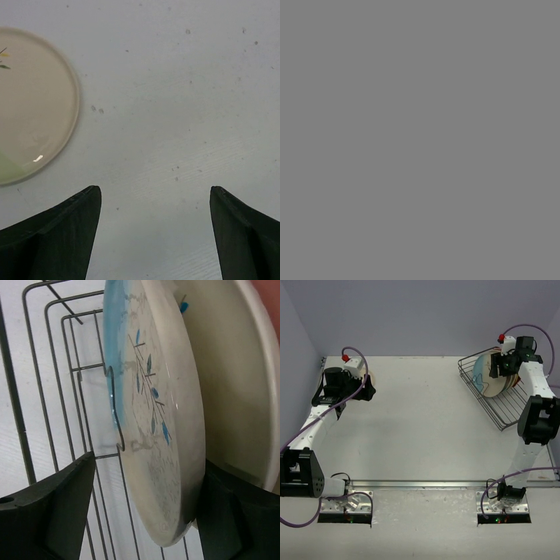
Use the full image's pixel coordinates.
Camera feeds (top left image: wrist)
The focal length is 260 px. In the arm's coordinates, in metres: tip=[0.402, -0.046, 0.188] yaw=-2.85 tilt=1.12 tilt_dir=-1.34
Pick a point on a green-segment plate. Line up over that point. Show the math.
Green-segment plate: at (9, 106)
Spot straight below the gripper: (143, 210)
Error right in the image ≈ -0.173 m
Error up in the image ≈ 0.129 m
Image right, in the arm's axes = (cos(yaw), sin(yaw)) = (cos(-2.85), sin(-2.85)) = (-0.958, -0.287)
Image up, in the arm's axes = (-sin(yaw), cos(yaw)) = (0.287, -0.958)
Move = error right · image right + error up · image up = -0.173 · (-0.958, -0.287) + 0.129 · (0.287, -0.958) = (0.203, -0.074) m
Goal = tip + move = (0.402, -0.046) + (0.203, -0.074) = (0.605, -0.120) m
Distance to move = √(0.203² + (-0.074)²) = 0.216 m
Lined up before the move (within 0.02 m)? 0.216 ≥ 0.02, so no
